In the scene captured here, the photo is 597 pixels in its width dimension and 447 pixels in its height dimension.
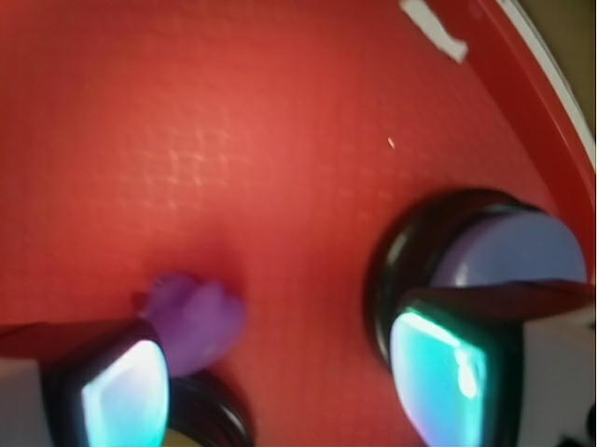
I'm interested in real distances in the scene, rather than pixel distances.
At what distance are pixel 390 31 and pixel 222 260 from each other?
0.107 m

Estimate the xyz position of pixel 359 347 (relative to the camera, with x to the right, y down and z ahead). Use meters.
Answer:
(0.030, 0.048, 0.122)

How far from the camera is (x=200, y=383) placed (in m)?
0.098

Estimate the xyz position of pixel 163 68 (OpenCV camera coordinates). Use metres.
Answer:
(-0.040, -0.053, 0.100)

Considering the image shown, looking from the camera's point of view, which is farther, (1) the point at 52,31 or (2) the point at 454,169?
(2) the point at 454,169

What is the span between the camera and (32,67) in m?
0.091

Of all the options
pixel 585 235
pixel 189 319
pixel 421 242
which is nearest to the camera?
pixel 189 319

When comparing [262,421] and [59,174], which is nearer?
[59,174]

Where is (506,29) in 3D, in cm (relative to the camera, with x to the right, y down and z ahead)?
(8.6, -7.6, 10.7)

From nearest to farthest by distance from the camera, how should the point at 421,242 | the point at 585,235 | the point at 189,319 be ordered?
the point at 189,319 < the point at 421,242 < the point at 585,235

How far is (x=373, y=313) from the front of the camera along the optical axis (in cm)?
11.6

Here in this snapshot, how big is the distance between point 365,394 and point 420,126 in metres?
0.111

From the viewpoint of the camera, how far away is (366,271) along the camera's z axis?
119mm

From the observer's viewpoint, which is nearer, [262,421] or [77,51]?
[77,51]

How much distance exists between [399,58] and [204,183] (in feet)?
0.290

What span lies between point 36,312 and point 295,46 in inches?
5.08

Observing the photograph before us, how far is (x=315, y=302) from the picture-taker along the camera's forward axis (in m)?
0.116

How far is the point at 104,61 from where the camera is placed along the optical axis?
96mm

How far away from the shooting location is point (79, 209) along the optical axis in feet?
0.323

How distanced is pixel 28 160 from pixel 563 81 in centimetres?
24.2

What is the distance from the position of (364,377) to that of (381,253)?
0.170 feet

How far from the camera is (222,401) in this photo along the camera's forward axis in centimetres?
10.0

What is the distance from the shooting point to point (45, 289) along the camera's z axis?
98 millimetres
